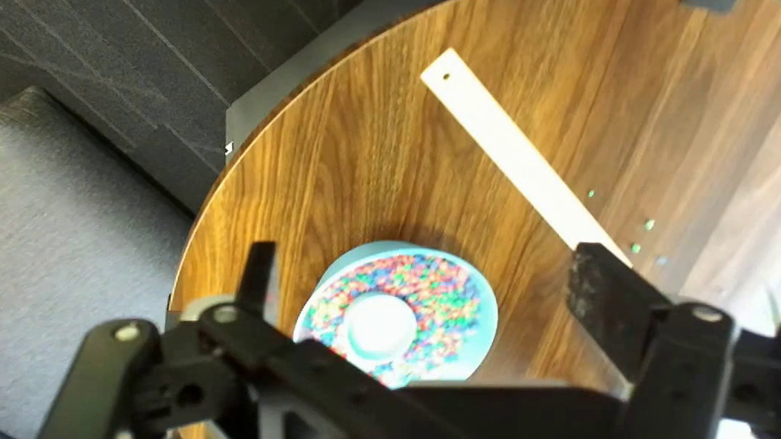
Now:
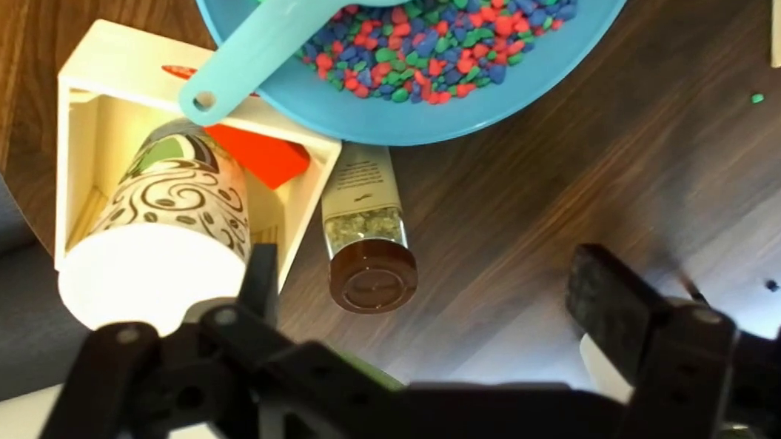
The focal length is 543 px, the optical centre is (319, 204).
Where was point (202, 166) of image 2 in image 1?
out of view
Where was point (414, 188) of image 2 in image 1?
hidden
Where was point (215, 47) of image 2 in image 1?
hidden
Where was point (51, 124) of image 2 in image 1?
hidden
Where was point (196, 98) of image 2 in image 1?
hidden
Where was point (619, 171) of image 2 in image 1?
[553, 354]
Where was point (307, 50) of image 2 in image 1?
hidden
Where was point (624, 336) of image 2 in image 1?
on the gripper
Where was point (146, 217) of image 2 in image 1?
out of view
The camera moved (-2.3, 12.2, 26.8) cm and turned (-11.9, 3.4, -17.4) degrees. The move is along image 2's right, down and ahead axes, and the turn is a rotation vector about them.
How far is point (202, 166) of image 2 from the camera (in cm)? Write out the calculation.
In image 1: out of view, so can't triangulate
Depth by eye ≈ 27.2 cm
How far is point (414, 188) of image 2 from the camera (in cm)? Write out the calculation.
In image 1: hidden, so can't triangulate
Depth by eye ≈ 36.3 cm
